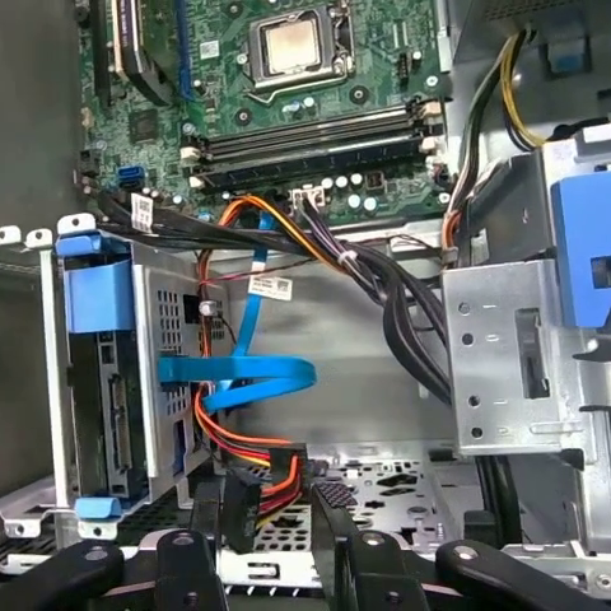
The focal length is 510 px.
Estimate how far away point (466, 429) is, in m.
0.164
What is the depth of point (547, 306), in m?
0.159
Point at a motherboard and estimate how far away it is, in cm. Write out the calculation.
Position in the image: (280, 101)
Opposite edges: (82, 113), (442, 113)
Size in the image = 442 - 82 = 360 px
Physical size: about 24.5 cm
Depth = focal length * physical size / size in the image = 510 * 24.5 / 360 = 34.7 cm
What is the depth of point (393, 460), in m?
0.318
